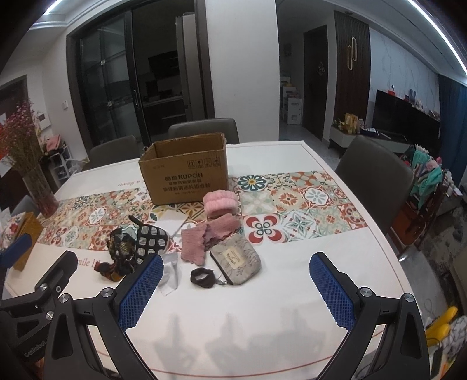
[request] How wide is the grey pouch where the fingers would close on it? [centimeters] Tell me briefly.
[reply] Best guess: 7.7 centimetres.
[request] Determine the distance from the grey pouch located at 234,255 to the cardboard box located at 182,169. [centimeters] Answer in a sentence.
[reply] It's about 24.4 centimetres.
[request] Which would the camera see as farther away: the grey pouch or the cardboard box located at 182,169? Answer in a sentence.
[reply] I think the cardboard box.
